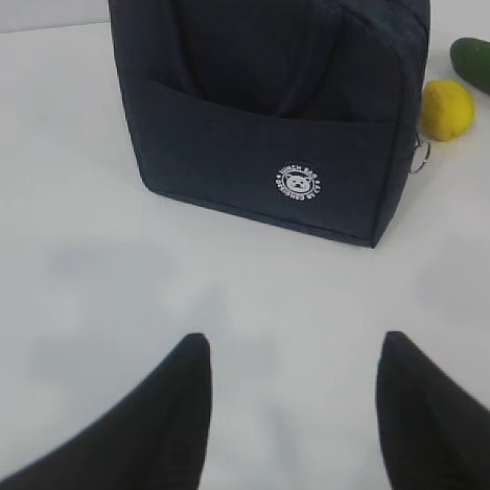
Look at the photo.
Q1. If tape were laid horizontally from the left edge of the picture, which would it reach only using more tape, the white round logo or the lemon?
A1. The lemon.

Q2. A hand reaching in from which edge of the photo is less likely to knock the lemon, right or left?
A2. Left.

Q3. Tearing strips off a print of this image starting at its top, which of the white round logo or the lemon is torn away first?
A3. The lemon.

